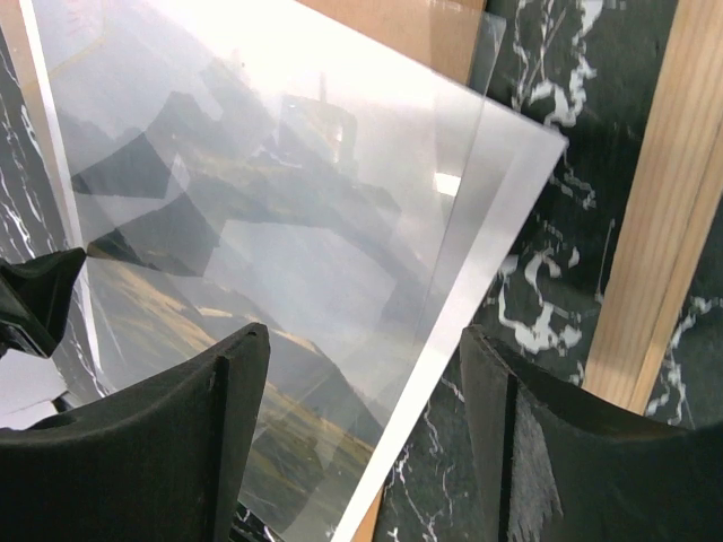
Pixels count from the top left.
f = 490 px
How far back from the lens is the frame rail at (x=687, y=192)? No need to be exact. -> 117 mm.
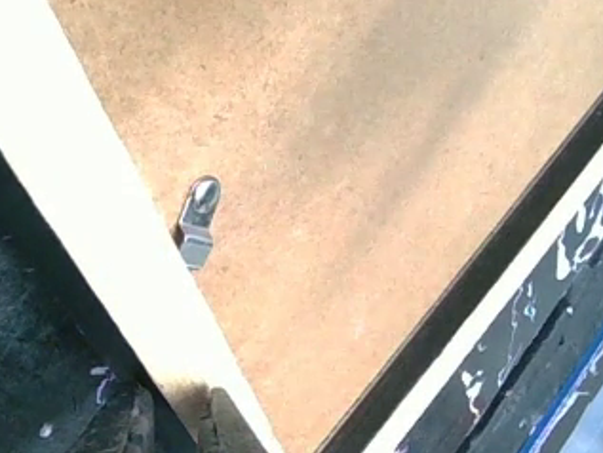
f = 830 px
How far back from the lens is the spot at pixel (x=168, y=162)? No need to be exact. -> 131 mm.
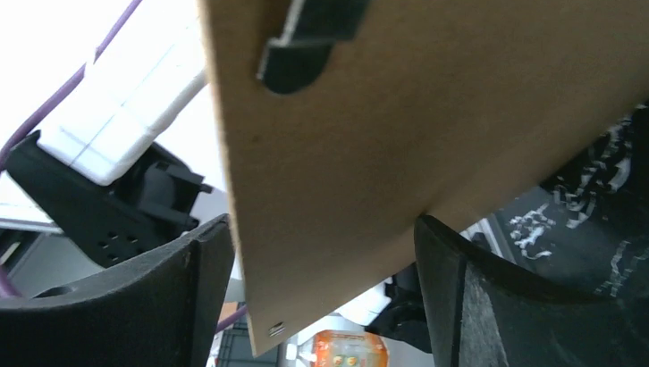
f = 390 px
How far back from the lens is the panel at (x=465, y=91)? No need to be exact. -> 86 mm.
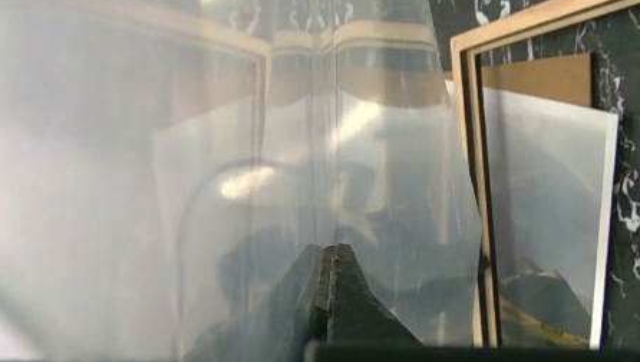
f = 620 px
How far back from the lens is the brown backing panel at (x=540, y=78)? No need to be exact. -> 548 mm.
